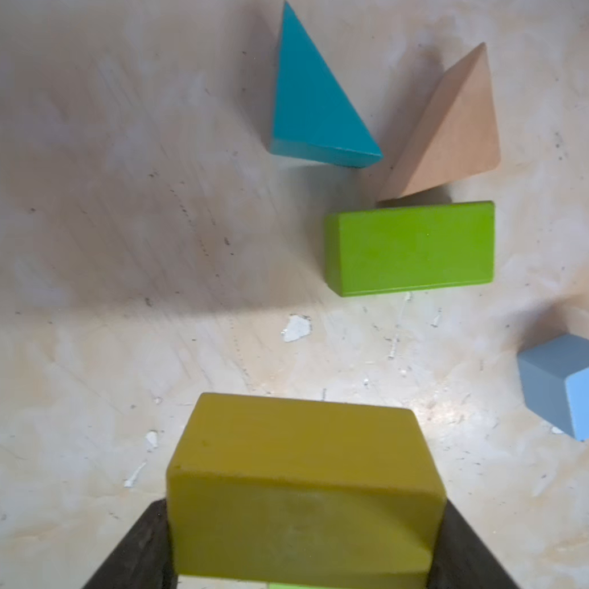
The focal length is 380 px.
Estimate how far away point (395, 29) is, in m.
0.15
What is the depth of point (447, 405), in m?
0.19
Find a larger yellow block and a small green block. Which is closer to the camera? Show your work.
Larger yellow block: pixel (305, 486), depth ≈ 7.8 cm
Small green block: pixel (415, 247), depth ≈ 13.9 cm
Compare the depths: 7.8 < 13.9
Closer to the camera: larger yellow block
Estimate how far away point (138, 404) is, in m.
0.17
